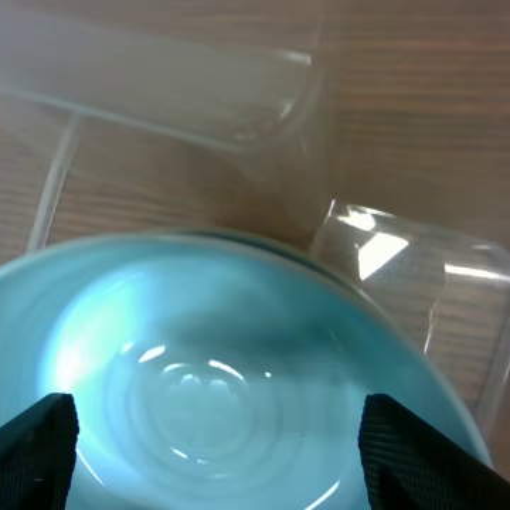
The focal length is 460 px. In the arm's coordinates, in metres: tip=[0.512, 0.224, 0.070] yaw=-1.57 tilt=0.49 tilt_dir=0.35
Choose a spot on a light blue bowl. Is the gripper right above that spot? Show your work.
Light blue bowl: at (225, 403)
Where the gripper would land: (234, 379)
Gap right in the picture ≈ -0.003 m
Gap up in the picture ≈ -0.007 m
Picture right, in the arm's axes = (cos(yaw), sin(yaw)) = (cos(-1.57), sin(-1.57)) = (0.001, -1.000)
Picture up, in the arm's axes = (-sin(yaw), cos(yaw)) = (1.000, 0.001)
Move = gap right × picture right + gap up × picture up = -0.003 × (0.001, -1.000) + (-0.007) × (1.000, 0.001) = (-0.007, 0.003) m
Goal = tip + move = (0.512, 0.224) + (-0.007, 0.003) = (0.505, 0.227) m
Distance to move = √((-0.007)² + 0.003²) = 0.008 m
Lined up (within 0.02 m)? 0.008 < 0.02, so yes
